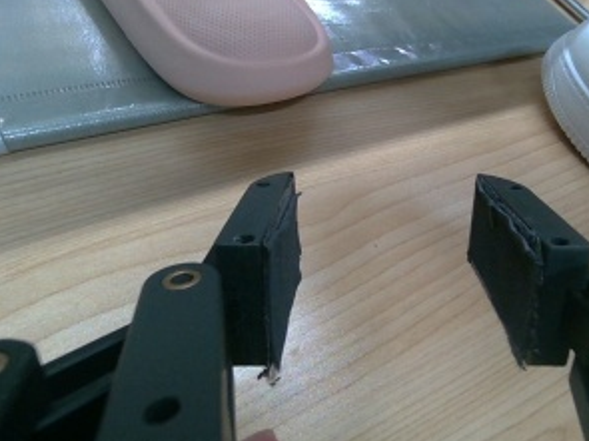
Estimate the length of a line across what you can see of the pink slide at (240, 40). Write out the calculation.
Actual span ≈ 8.9 cm
Opposite edges: (130, 40), (326, 40)
Apparent span = 326 - 130 = 196 px
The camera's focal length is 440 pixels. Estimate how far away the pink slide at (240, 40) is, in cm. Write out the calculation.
Depth = focal length × actual span / apparent span = 440 × 8.9 / 196 = 20.0 cm
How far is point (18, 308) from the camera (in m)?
0.143
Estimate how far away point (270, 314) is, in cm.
8.2
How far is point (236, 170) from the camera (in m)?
0.198
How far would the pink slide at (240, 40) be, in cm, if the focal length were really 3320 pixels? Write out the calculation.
Depth = focal length × actual span / apparent span = 3320 × 8.9 / 196 = 150.8 cm
